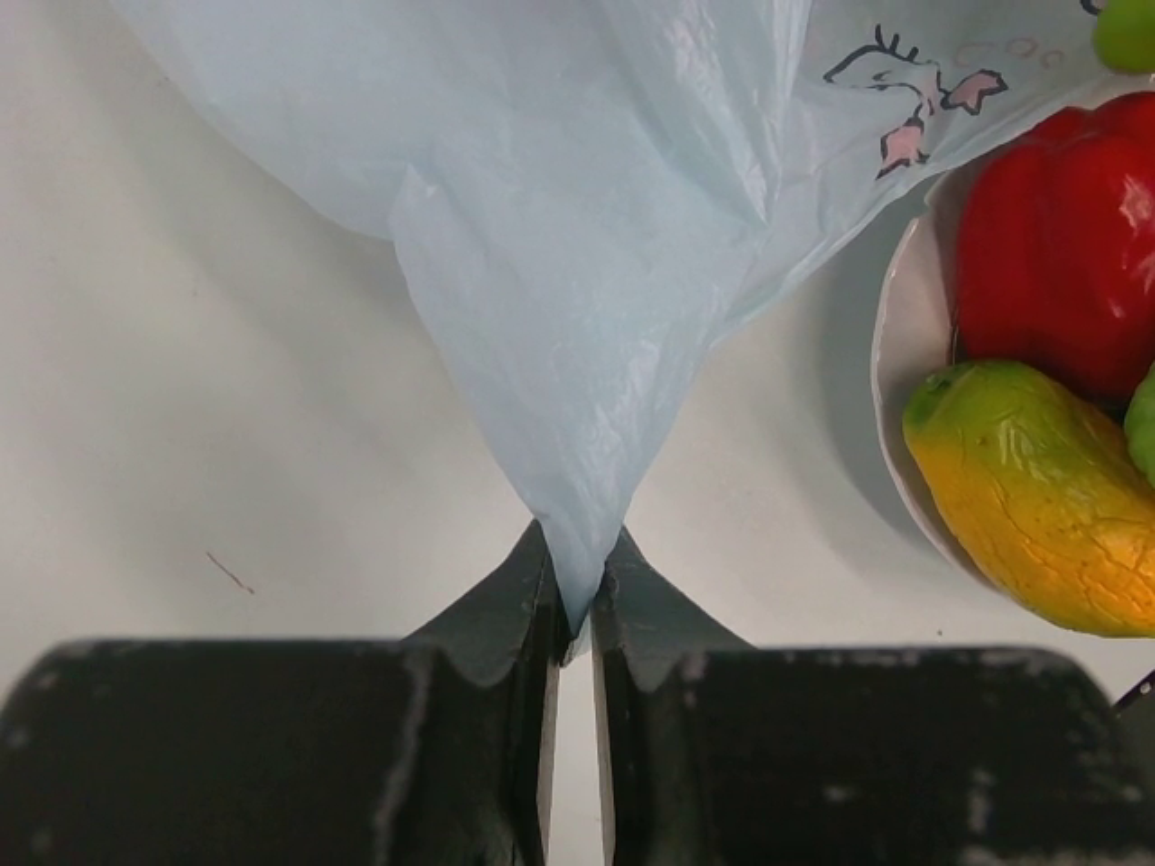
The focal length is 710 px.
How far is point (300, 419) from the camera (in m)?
0.28
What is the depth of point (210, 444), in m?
0.28
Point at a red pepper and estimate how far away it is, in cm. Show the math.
Location: (1056, 233)
Endpoints: (1055, 116), (1055, 377)
Size in pixels = 377 - 116 = 261 px
Actual size ~ 8.1 cm
Distance = focal length * actual size / size in pixels = 710 * 8.1 / 261 = 22.0 cm
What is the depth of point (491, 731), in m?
0.05
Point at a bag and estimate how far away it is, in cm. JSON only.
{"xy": [600, 179], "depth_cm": 18.2}
